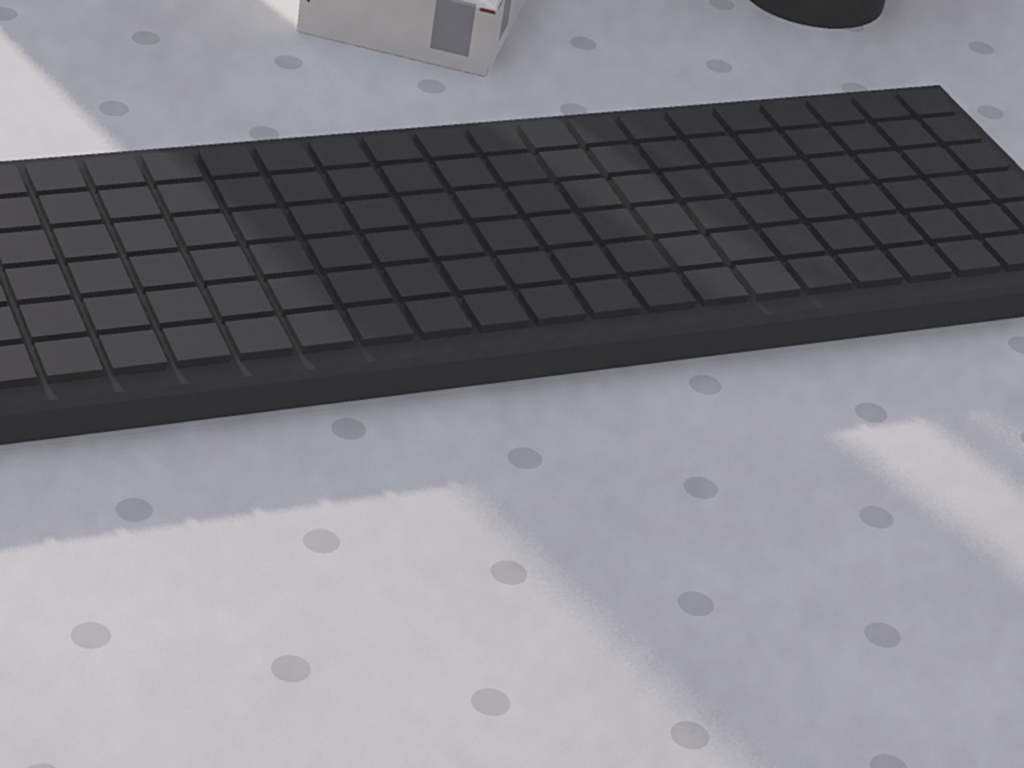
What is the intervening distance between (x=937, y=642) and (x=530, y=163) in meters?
0.233

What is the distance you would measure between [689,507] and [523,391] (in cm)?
6.8

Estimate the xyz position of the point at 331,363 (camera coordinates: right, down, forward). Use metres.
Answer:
(-0.053, -0.006, 0.723)

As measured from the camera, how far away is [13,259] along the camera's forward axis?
73.8 centimetres

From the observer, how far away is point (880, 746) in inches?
25.39

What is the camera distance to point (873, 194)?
84.1cm

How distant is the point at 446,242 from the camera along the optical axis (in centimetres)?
77.9

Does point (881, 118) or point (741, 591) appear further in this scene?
point (881, 118)

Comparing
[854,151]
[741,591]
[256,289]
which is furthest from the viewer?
[854,151]

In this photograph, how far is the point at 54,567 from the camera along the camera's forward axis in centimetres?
65.6

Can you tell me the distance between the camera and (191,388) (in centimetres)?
70.6

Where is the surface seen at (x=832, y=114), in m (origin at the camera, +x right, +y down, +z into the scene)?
(0.115, -0.097, 0.883)

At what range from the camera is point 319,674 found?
2.089 ft

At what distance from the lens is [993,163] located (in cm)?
87.1

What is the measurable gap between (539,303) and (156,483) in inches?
5.47

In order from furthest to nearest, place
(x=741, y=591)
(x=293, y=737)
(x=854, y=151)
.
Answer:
1. (x=854, y=151)
2. (x=741, y=591)
3. (x=293, y=737)

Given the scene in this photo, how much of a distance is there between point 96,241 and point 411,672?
0.191 m

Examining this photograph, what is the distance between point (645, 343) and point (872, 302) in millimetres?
82

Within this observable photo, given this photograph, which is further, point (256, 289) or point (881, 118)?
point (881, 118)

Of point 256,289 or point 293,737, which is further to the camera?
point 256,289

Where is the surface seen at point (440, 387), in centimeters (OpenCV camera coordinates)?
(-2.2, 0.1, 74.1)

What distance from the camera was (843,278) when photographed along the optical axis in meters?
0.795

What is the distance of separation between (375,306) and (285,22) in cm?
20.9
